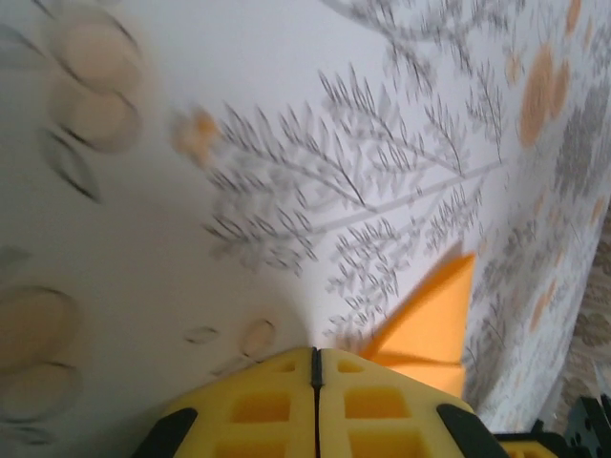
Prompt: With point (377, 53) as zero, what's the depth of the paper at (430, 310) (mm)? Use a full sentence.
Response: Along the optical axis, the paper at (430, 310) is offset behind point (377, 53) by 55 millimeters.

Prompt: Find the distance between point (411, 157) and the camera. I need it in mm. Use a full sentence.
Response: The estimated depth of point (411, 157) from the camera is 108 millimeters.

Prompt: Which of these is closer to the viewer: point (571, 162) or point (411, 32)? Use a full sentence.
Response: Weighing point (571, 162) against point (411, 32) for camera distance, the nearer is point (411, 32).

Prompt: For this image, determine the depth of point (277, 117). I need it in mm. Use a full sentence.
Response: Measured from the camera, point (277, 117) is 70 millimeters away.

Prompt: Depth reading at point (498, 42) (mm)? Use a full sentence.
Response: Point (498, 42) is at a depth of 133 millimeters.

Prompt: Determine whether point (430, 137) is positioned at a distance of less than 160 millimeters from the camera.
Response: yes

